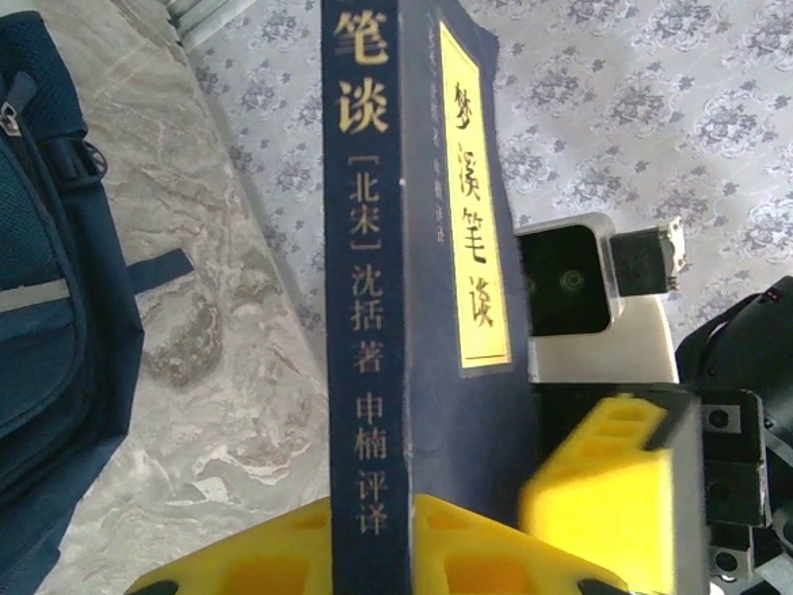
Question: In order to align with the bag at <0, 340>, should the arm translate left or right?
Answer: Left

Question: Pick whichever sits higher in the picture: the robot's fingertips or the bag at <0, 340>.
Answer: The bag at <0, 340>

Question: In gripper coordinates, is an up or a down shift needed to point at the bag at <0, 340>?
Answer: Down

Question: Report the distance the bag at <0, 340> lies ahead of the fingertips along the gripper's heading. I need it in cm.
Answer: 13.8 centimeters

